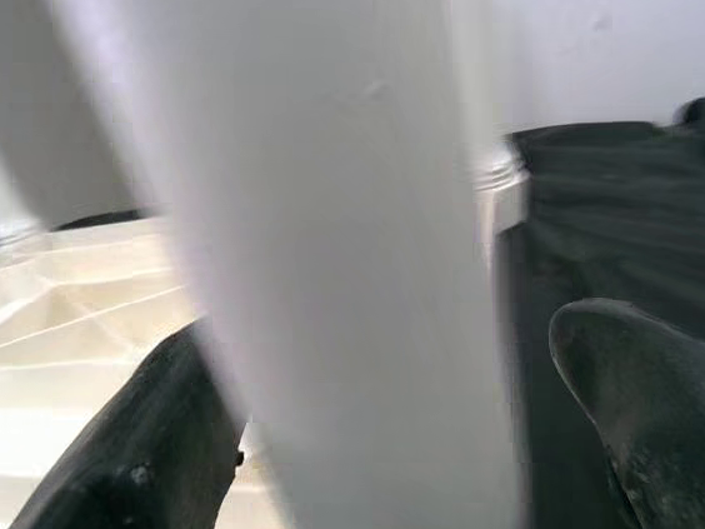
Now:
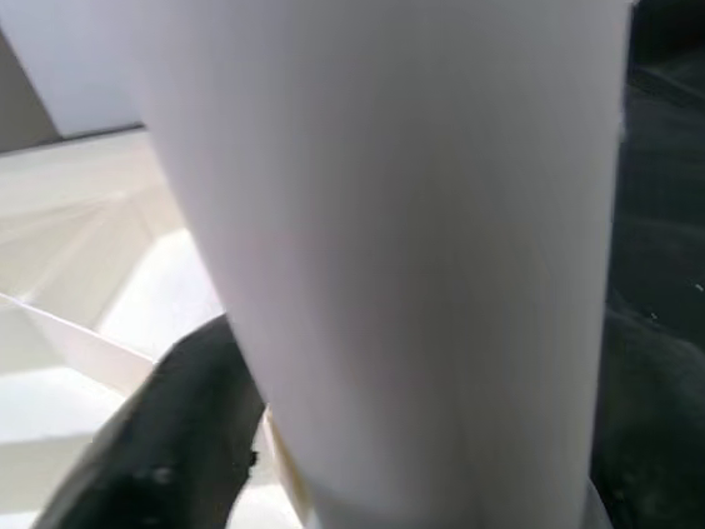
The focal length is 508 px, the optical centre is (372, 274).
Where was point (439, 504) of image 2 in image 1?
out of view
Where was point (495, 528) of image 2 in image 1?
out of view
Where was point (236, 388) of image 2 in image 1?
on the gripper
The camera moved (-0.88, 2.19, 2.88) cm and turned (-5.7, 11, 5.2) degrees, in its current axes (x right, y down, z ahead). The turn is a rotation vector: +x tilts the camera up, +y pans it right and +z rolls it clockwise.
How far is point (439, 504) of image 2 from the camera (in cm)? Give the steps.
Match in image 1: out of view, so can't triangulate
Estimated depth ≈ 5.8 cm
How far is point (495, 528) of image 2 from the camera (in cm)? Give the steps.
Match in image 1: out of view, so can't triangulate
Estimated depth ≈ 6.0 cm
